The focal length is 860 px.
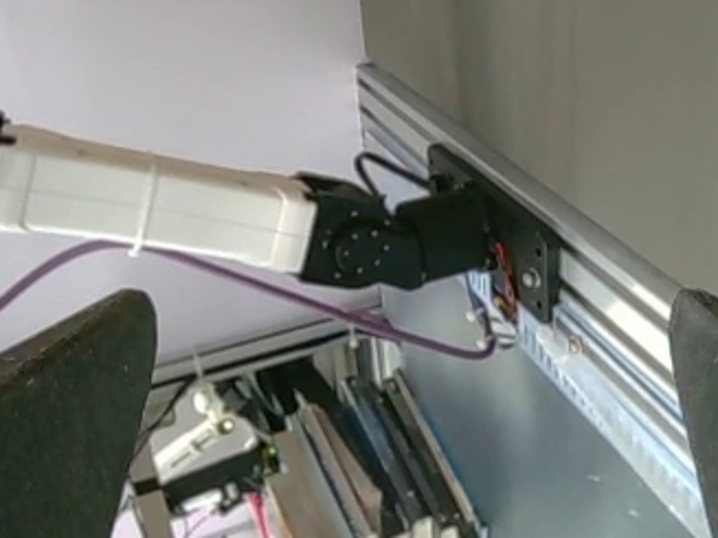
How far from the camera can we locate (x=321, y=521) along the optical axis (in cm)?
87.5

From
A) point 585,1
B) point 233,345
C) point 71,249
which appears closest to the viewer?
point 585,1

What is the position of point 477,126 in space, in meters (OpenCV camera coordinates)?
(0.089, -0.107, 0.635)

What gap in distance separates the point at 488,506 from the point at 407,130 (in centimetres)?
36.1

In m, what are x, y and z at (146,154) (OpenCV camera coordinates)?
(-0.133, -0.072, 0.548)

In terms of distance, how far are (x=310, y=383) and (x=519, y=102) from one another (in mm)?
696

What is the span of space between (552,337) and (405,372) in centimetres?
42.3

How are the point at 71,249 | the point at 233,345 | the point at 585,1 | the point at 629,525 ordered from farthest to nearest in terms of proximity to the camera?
the point at 233,345 > the point at 71,249 > the point at 629,525 > the point at 585,1

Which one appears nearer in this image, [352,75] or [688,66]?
[688,66]

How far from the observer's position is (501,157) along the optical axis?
606mm

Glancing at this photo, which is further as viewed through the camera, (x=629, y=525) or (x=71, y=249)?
(x=71, y=249)

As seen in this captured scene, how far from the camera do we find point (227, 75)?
2.792 ft

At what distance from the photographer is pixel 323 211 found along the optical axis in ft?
1.88

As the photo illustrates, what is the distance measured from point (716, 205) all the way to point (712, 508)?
0.943ft

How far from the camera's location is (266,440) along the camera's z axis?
1.28 meters

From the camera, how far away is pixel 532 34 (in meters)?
0.51

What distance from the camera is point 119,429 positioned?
0.14 metres

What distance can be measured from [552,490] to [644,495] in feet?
0.48

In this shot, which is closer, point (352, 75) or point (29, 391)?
point (29, 391)

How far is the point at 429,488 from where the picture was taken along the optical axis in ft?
2.90

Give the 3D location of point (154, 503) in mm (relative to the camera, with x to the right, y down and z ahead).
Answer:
(-221, 255, 991)

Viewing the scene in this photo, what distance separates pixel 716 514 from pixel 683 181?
0.31 meters

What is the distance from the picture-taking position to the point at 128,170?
529mm
